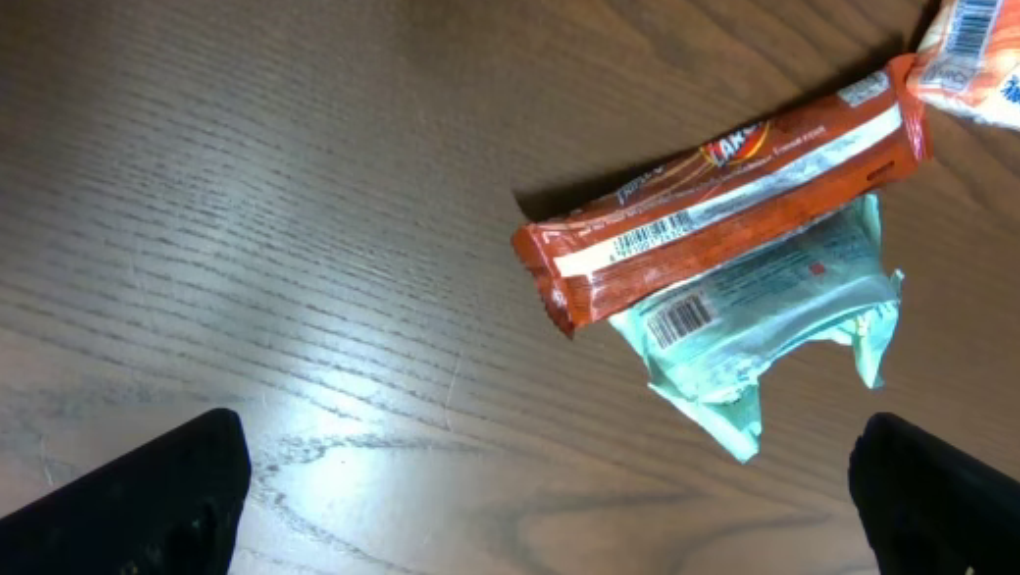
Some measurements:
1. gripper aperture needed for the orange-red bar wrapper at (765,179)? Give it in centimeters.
4.4cm.
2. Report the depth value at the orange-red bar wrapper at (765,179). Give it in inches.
9.7in.
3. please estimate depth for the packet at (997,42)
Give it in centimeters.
23.2cm.
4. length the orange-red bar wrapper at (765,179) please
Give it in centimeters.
17.1cm.
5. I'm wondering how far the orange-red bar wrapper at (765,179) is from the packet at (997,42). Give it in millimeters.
96mm.
